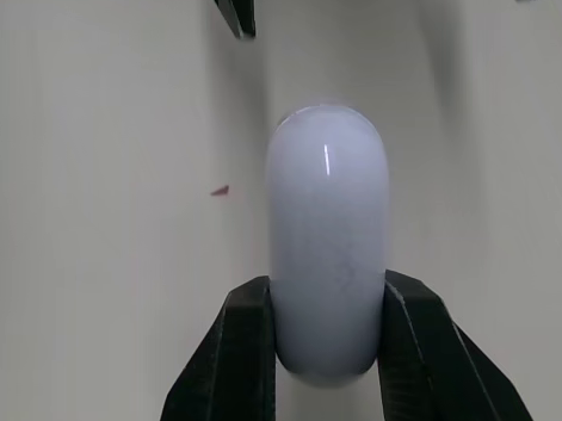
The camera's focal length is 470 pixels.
<question>What's farther from the viewpoint: the white earbud case at column 326, row 241 or pixel column 275, row 109? Reply in plain English.</question>
<answer>Pixel column 275, row 109 is farther.</answer>
<question>What's farther from the viewpoint: pixel column 516, row 408 or pixel column 247, row 290? Reply in plain English.</question>
<answer>Pixel column 247, row 290 is farther.</answer>
<question>Give me the direct distance from the white earbud case at column 326, row 241 to pixel column 234, row 392. Reply in plain English.</question>
<answer>approx 0.03 m</answer>
<question>Does pixel column 413, row 361 fall at a range of less than 0.04 m from the camera?</question>
<answer>no</answer>
<question>Camera-to-pixel column 347, row 212 range? Reply in plain English.</question>
<answer>I'd say 0.08 m.</answer>
<question>Estimate, in the real 3D scene, the distance from pixel column 347, row 212 to pixel column 247, row 290. Reply in plain English.</question>
<answer>My estimate is 0.02 m.</answer>
<question>How far is it from pixel column 397, row 288 over to pixel column 275, row 109? Reply in plain English.</question>
<answer>Around 0.12 m, point to point.</answer>
